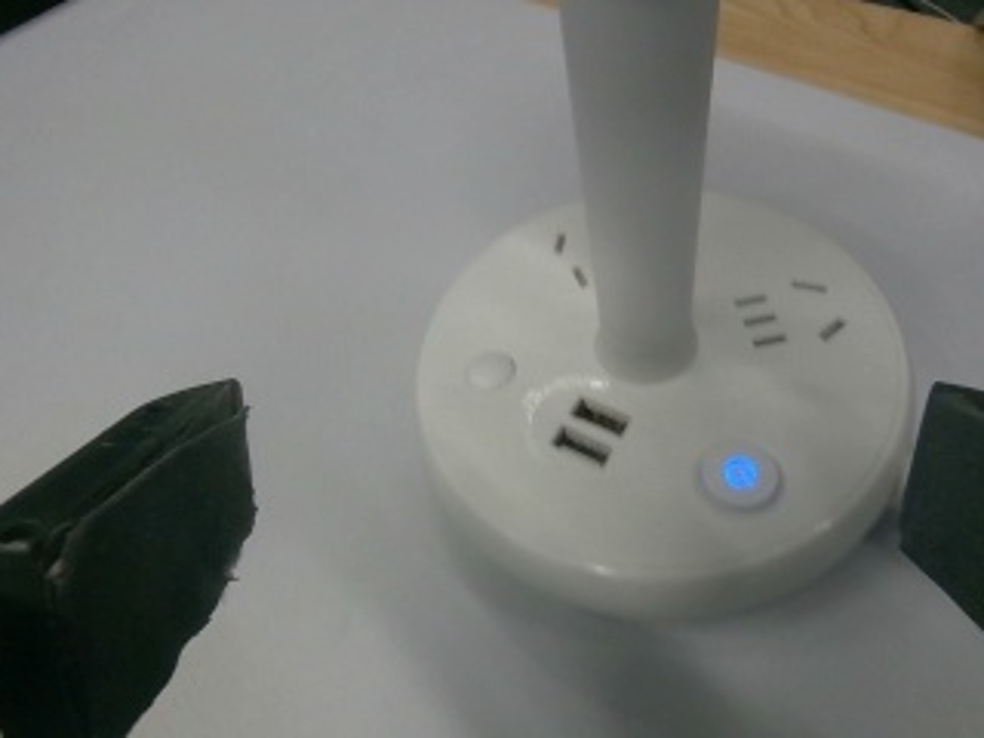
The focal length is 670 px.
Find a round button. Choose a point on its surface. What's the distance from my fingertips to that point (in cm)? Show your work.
Where the fingertips would meet: at (558, 420), depth ≈ 11.2 cm
Round button: at (739, 468), depth ≈ 13.7 cm
Forward = object depth - fingertip depth = 13.7 - 11.2 = 2.5 cm
Right of the fingertips ≈ 3.9 cm
Down from the fingertips ≈ 1.2 cm
Total distance = √(forward² + right² + down²) = √(2.5² + 3.9² + 1.2²) = 4.8 cm
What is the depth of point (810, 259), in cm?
16.7
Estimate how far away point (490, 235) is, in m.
0.236
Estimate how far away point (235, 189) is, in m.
0.280
